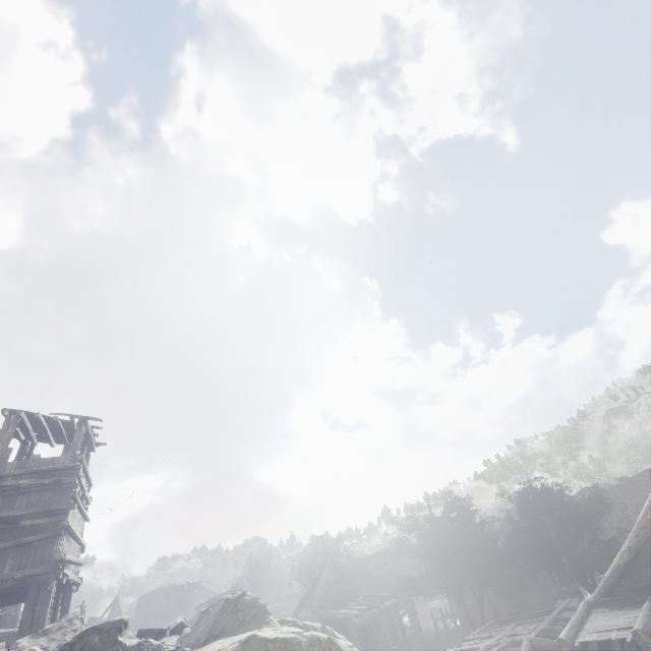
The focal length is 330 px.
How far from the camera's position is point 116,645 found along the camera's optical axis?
4629 mm

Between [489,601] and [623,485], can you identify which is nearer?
[489,601]

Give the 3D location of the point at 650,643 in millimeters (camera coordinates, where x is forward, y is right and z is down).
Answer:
(8211, 8198, 8018)

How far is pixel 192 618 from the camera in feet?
95.1

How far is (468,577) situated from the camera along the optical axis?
30.1 m

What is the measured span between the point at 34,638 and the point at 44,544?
389 centimetres

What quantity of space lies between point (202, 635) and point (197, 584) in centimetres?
6957

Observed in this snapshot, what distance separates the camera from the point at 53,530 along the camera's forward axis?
11.4 meters

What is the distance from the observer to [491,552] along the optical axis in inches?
1212

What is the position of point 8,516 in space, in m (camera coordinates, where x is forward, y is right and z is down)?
(11.25, -10.95, 6.59)

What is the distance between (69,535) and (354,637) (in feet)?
60.7

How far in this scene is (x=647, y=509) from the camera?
32.9 feet

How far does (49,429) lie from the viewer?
49.0 feet

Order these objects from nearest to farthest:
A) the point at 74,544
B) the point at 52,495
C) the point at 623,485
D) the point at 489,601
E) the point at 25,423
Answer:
the point at 52,495 → the point at 74,544 → the point at 25,423 → the point at 489,601 → the point at 623,485

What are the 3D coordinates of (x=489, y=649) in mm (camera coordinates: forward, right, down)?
(16609, 8383, 16532)

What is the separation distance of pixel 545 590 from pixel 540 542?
945 cm

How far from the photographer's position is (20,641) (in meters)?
8.13

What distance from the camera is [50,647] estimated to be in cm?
732

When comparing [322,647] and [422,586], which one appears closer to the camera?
[322,647]

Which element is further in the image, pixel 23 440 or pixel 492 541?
pixel 492 541

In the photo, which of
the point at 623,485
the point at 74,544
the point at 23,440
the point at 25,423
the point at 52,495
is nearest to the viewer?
the point at 52,495

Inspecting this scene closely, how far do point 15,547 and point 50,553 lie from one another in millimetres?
1112

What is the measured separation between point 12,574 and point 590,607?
18.9 meters
